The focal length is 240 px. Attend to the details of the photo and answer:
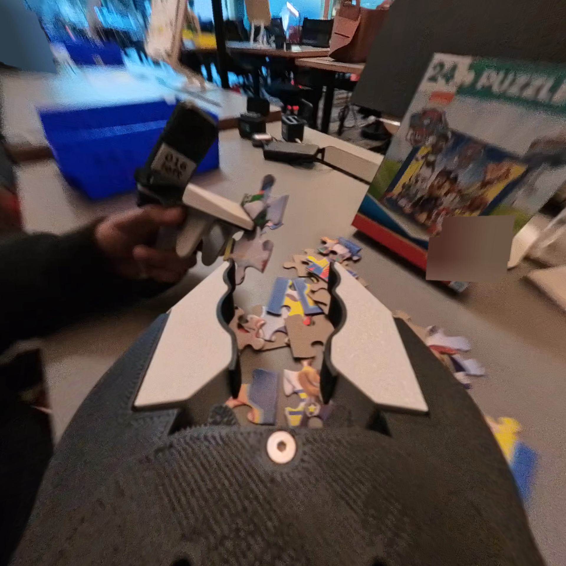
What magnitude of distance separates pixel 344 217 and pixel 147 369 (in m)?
0.415

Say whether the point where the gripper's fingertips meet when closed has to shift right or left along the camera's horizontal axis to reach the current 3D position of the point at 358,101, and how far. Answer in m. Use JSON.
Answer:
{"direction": "right", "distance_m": 0.126}

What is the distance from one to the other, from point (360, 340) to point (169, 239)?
0.709 feet

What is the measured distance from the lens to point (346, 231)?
15.64 inches

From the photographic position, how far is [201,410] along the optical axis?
0.215 ft

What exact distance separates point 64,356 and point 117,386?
0.795 feet

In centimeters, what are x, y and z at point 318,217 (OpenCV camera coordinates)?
(6.4, -11.6, 42.3)

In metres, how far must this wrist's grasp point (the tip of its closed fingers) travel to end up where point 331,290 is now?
0.039

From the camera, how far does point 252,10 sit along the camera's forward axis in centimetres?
208.8

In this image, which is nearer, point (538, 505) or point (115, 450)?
point (115, 450)

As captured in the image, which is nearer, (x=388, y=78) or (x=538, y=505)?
(x=538, y=505)

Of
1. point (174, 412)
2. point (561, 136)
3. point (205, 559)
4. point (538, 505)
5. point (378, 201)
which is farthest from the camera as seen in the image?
point (378, 201)

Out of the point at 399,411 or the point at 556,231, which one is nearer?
the point at 399,411

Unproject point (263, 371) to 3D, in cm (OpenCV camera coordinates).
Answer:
(-1.9, 8.7, 23.1)

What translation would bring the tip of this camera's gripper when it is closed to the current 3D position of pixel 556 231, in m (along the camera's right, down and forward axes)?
(0.430, -0.066, 0.221)

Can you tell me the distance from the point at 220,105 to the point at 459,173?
890 millimetres

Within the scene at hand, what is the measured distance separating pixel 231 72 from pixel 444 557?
4817mm

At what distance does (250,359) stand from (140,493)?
20.1cm

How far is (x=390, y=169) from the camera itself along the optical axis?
327 millimetres

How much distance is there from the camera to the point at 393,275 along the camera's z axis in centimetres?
33.1

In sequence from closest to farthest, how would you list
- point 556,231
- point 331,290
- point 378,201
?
point 331,290, point 378,201, point 556,231

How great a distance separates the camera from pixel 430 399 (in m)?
0.063

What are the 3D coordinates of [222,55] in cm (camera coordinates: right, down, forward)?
(-33.4, -125.5, 131.0)

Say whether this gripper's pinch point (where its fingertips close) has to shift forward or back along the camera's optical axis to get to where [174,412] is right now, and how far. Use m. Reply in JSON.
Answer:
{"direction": "back", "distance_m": 0.093}

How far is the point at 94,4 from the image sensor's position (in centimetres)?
153.7

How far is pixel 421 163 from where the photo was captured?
0.300 meters

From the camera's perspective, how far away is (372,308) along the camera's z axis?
0.095 m
